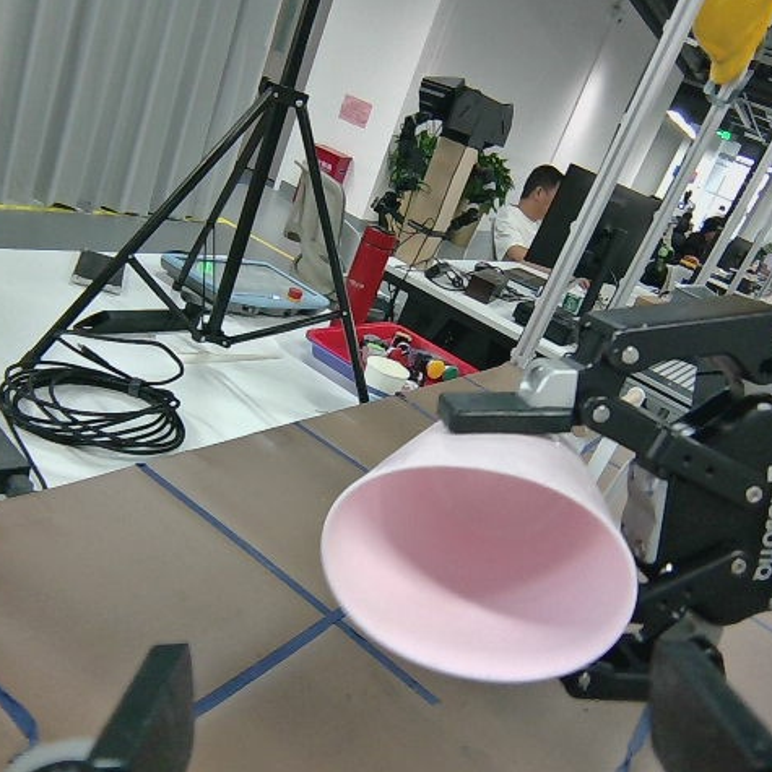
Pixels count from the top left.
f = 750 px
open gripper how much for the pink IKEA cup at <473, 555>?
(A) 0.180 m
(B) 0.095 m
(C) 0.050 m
(B) 0.095 m
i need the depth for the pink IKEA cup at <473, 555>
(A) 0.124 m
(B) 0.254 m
(B) 0.254 m
